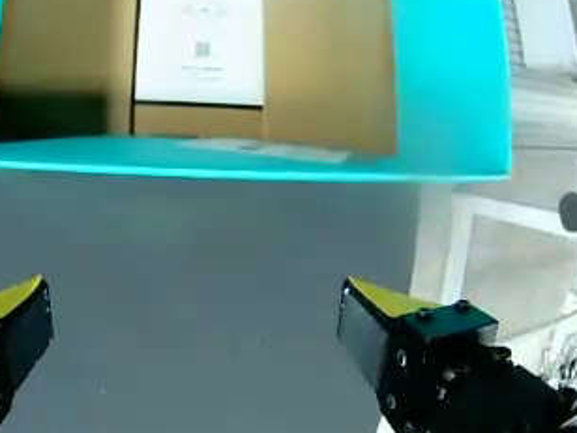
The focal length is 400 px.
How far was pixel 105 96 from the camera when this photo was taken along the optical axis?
11.92 inches

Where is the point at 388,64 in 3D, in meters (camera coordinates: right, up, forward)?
(0.102, 0.140, 0.354)

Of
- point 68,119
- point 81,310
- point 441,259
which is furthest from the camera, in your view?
point 441,259

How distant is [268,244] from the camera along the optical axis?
0.366 metres

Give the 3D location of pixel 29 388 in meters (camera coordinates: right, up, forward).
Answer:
(-0.265, -0.206, 0.338)

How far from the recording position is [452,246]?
1.170 m

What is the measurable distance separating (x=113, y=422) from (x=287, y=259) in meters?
0.265

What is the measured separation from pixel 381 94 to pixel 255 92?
12.0 centimetres

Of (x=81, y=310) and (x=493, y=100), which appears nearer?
(x=493, y=100)

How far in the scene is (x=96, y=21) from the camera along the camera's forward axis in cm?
28.8

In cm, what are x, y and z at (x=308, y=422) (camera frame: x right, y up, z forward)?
(3.5, -24.2, 42.1)

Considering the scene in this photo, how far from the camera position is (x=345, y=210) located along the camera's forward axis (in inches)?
14.89

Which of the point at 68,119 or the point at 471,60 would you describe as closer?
the point at 471,60

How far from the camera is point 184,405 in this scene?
0.381m

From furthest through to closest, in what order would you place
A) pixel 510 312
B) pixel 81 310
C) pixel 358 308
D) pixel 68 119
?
pixel 510 312 → pixel 81 310 → pixel 68 119 → pixel 358 308

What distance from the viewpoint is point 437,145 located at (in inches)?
12.06

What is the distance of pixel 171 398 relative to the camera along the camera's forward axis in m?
0.376

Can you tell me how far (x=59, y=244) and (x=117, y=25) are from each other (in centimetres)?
21.0

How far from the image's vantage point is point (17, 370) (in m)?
0.081

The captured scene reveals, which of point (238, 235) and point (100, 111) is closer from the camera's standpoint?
point (100, 111)

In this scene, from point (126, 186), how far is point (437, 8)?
30.9 cm

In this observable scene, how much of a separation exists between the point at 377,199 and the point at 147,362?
0.277m

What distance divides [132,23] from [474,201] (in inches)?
44.57
